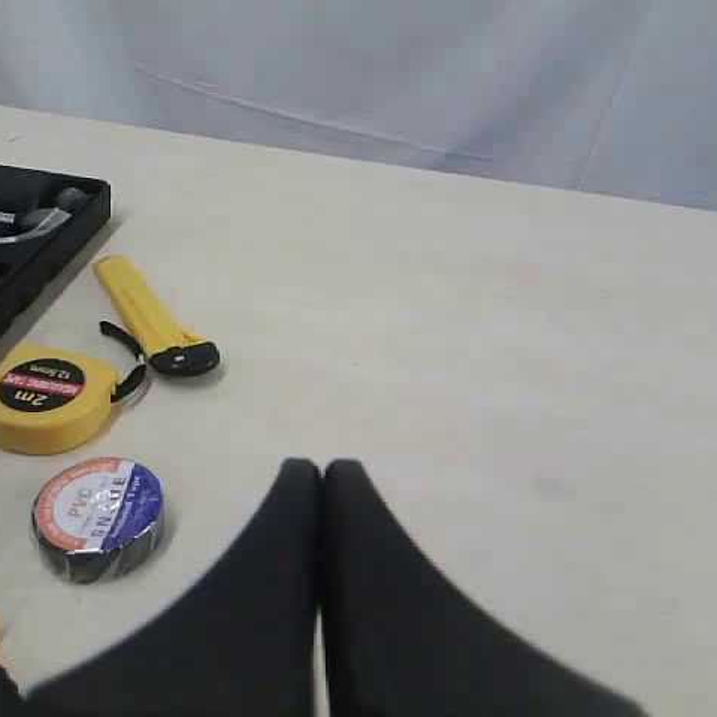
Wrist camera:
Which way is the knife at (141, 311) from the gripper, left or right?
Left.
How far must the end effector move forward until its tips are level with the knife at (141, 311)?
31.2 cm.
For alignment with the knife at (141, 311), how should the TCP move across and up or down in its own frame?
9.2 cm left, then 6.9 cm down.
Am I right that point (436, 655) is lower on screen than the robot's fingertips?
Yes.
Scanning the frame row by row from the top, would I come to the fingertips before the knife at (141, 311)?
No.
